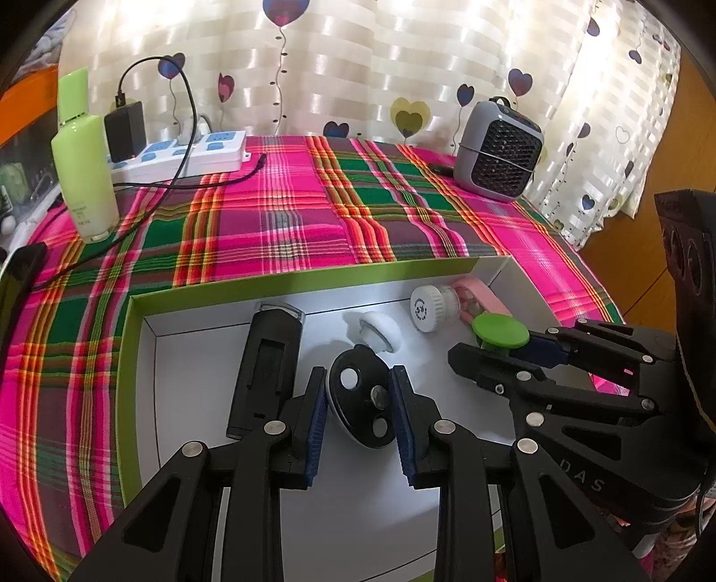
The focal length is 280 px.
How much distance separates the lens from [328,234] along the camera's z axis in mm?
202

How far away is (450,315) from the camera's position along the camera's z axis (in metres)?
0.149

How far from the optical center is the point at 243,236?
0.186 meters

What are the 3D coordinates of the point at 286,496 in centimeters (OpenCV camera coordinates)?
(-3.1, 8.3, 9.5)

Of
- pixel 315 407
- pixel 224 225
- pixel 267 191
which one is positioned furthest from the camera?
pixel 267 191

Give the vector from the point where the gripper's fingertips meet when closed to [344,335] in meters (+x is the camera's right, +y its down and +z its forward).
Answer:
(-0.007, -0.018, 0.021)

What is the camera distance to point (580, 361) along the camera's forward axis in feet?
0.373

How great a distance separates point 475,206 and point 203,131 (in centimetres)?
37.7

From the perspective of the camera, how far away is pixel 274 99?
0.310 m

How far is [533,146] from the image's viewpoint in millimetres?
262

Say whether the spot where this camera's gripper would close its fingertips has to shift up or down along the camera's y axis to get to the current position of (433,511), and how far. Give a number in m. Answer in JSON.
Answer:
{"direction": "down", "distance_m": 0.064}

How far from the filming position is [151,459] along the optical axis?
80 millimetres

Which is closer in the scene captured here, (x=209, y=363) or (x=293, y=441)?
(x=293, y=441)

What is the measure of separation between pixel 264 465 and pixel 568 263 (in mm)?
396

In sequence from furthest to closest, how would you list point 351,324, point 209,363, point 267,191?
point 267,191 > point 351,324 > point 209,363

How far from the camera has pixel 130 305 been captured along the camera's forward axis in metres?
0.095

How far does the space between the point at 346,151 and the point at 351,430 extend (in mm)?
344

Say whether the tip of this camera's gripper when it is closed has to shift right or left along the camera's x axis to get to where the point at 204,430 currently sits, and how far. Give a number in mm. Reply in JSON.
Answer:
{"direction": "left", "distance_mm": 71}

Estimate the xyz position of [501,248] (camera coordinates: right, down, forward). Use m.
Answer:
(0.147, -0.057, 0.251)

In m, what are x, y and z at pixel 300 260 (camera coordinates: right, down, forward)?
(-0.039, -0.030, 0.183)

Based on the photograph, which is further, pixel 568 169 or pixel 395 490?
pixel 568 169

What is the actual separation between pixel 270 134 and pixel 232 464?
0.433m

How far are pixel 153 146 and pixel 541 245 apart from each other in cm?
50.5

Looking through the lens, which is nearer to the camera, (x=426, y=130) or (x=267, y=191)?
(x=267, y=191)

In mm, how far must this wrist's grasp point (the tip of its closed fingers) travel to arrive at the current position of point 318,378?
29

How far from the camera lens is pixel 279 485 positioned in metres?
0.064

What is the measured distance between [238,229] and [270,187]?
0.075 metres
